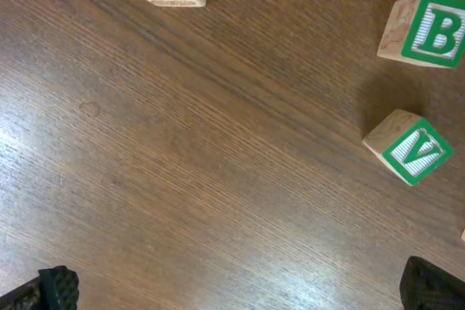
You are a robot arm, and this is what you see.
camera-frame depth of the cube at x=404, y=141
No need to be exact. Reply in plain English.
The cube at x=404, y=141 appears at a camera distance of 171 mm.
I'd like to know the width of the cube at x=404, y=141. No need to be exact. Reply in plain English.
The physical width of the cube at x=404, y=141 comes out to 40 mm.
